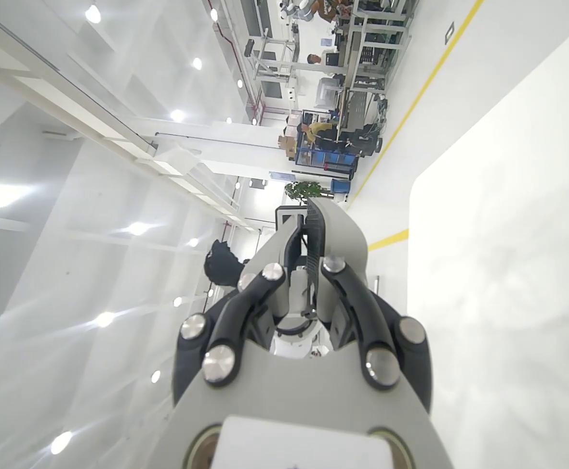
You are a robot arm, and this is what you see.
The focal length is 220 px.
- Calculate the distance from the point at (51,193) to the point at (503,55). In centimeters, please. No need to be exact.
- 565 cm.
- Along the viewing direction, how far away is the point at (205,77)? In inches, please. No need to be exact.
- 223 in.
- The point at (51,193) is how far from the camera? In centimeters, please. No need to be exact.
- 372 cm.
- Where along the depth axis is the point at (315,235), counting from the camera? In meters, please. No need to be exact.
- 0.11 m.
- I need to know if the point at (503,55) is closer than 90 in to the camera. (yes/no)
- Yes.
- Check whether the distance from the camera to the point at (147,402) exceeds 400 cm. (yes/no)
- Yes.
